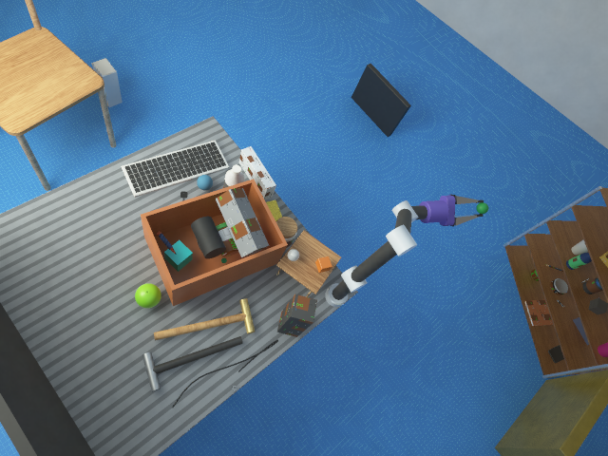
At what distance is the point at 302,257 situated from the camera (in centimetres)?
147.8

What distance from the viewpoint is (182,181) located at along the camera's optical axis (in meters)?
1.597

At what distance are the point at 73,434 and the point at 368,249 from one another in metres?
1.633

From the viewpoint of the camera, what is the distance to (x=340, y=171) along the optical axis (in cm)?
256.7

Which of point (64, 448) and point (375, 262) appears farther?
point (375, 262)

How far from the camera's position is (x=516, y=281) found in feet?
8.296

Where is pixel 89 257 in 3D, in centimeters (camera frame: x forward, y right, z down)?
(141.1, -68.5, 9.6)

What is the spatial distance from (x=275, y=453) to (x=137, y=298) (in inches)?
38.55

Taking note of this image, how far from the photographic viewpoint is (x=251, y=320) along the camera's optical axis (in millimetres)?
1427

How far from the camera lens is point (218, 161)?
165.8cm

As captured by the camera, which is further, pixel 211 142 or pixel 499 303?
pixel 499 303

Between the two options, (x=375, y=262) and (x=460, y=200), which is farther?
(x=460, y=200)

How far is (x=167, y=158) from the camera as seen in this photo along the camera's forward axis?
63.64 inches

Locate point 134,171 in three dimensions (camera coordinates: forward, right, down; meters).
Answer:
(1.558, -0.599, -0.200)

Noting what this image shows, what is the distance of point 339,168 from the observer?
8.445 ft

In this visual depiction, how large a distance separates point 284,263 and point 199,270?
0.287 m

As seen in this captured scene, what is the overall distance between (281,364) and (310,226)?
0.731 metres
